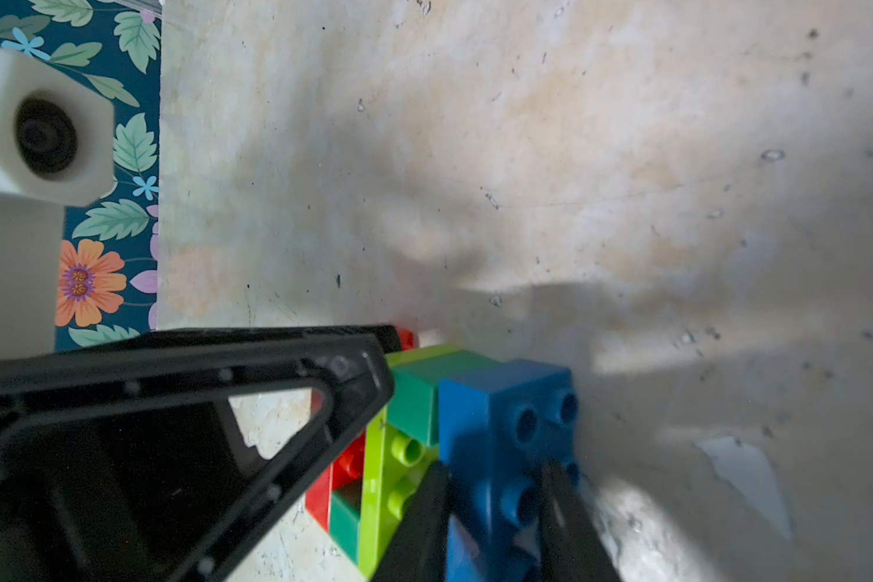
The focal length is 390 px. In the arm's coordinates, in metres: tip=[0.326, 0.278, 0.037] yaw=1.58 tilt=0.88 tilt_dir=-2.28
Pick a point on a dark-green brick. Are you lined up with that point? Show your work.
Dark-green brick: at (417, 402)
Going straight down, the gripper lands at: (485, 481)
Gap right in the picture ≈ -0.018 m
Gap up in the picture ≈ 0.015 m
Picture right, in the arm's axes = (cos(yaw), sin(yaw)) = (cos(1.58), sin(1.58)) = (-0.009, 1.000)
Picture up, in the arm's axes = (-sin(yaw), cos(yaw)) = (-1.000, -0.009)
Move = gap right × picture right + gap up × picture up = -0.018 × (-0.009, 1.000) + 0.015 × (-1.000, -0.009) = (-0.015, -0.018) m
Target = tip + move = (0.326, 0.278) + (-0.015, -0.018) = (0.311, 0.260) m
Length of the move = √((-0.015)² + (-0.018)²) = 0.023 m
Lined up (within 0.02 m)? 0.023 ≥ 0.02, so no
